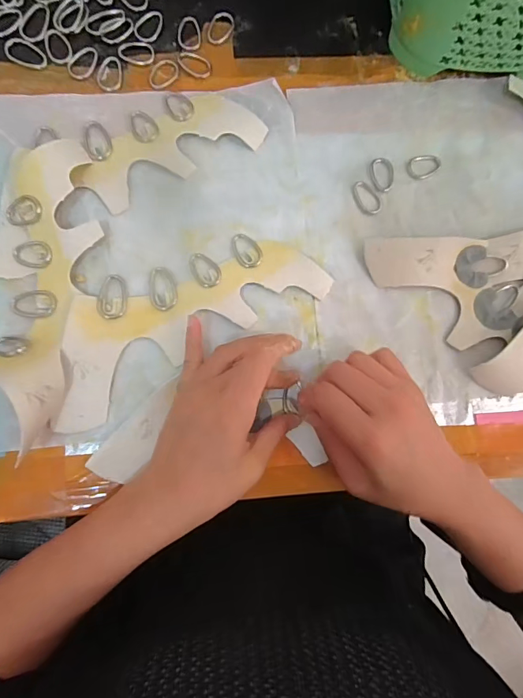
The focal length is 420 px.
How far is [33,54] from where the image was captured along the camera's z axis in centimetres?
33.5

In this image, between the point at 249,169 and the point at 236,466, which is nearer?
the point at 236,466

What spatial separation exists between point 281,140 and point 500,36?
0.578 ft

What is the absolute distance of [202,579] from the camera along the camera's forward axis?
338 mm

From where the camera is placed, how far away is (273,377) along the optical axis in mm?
295

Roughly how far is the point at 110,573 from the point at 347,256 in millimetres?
281

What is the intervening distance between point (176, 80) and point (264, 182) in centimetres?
11.2

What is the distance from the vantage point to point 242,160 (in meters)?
0.34

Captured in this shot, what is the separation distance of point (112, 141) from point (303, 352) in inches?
8.77

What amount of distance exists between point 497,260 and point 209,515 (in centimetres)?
29.4

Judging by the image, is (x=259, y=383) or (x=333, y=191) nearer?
(x=259, y=383)

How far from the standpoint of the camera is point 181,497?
25.9 centimetres

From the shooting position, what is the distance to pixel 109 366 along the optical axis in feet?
1.02

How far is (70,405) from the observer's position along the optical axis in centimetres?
30.4

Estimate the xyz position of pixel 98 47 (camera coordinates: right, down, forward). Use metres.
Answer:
(-0.132, -0.243, 0.339)

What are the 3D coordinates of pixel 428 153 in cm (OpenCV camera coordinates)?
(14.0, -16.4, 35.3)

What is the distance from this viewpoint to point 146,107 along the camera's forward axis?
336 mm

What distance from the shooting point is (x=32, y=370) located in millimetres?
285

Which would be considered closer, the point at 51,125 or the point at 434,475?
the point at 434,475

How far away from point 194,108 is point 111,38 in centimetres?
9.3

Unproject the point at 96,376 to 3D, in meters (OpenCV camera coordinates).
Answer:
(-0.121, 0.020, 0.307)
